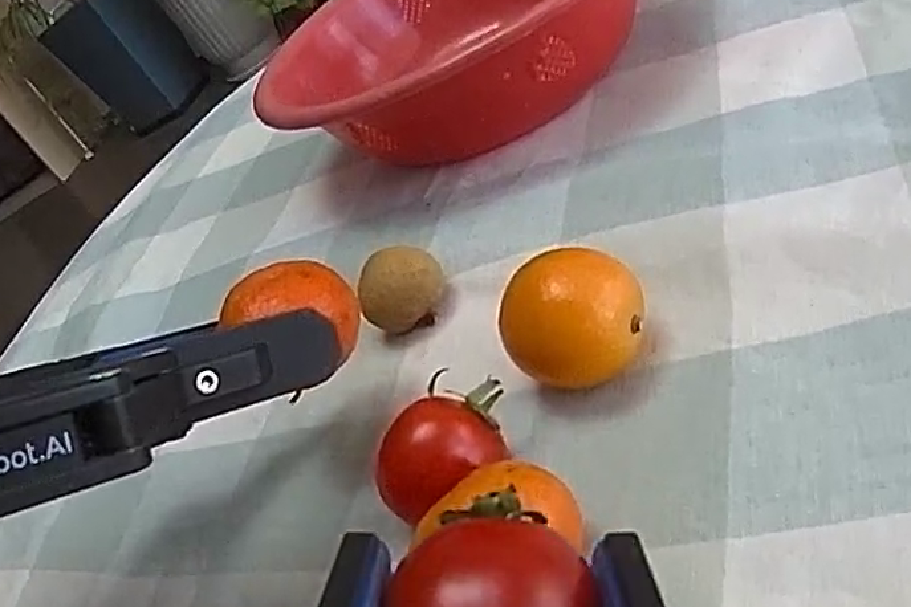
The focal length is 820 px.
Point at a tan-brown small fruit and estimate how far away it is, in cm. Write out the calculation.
Location: (399, 284)
Edge pixels: (379, 327), (419, 248)
Apparent span = sqrt((419 - 379)^2 + (327 - 248)^2) = 89 px
Physical span: about 2.8 cm
Distance = focal length * physical span / apparent span = 820 * 2.8 / 89 = 25.8 cm
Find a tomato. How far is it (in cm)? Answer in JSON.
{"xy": [495, 606], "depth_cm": 10.3}
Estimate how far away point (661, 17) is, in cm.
33.3
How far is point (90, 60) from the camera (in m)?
2.404
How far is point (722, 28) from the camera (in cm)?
30.2
